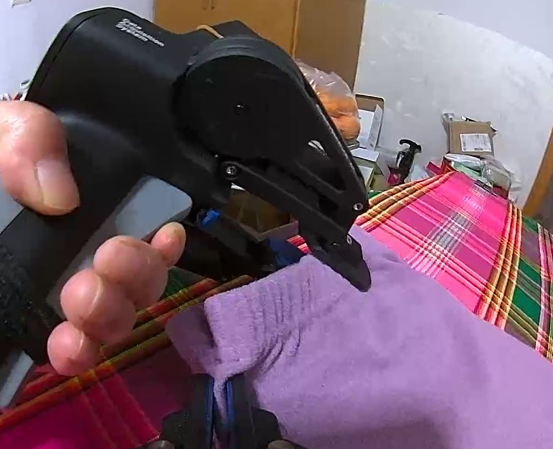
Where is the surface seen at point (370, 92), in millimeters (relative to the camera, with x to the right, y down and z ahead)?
(481, -674, 1535)

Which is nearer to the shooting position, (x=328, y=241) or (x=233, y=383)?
(x=233, y=383)

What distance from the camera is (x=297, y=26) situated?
1.047 meters

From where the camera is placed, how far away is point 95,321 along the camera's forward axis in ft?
0.227

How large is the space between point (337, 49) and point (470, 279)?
1.330 m

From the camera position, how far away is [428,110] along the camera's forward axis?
1378mm

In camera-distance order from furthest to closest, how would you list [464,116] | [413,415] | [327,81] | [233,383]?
[464,116]
[327,81]
[413,415]
[233,383]

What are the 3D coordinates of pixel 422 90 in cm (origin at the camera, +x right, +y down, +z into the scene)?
(69.1, -64.7, 136.0)

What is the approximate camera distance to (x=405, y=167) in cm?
149.6

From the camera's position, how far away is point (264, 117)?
0.353ft

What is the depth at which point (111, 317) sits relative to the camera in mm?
73

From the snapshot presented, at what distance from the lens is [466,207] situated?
0.404 metres

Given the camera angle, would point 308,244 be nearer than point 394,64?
Yes

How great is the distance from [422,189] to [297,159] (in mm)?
335

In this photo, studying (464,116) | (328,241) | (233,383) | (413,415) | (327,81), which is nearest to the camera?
(233,383)

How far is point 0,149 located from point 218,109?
6.6cm

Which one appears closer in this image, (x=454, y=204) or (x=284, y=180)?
(x=284, y=180)

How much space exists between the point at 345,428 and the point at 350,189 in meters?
0.099

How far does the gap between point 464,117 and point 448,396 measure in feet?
4.900

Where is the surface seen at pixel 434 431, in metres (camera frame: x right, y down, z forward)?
(0.075, 0.084, 0.114)

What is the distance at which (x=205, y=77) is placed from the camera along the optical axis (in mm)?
93

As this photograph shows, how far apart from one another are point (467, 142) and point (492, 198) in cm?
87.3

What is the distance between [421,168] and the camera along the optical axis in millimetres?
1456
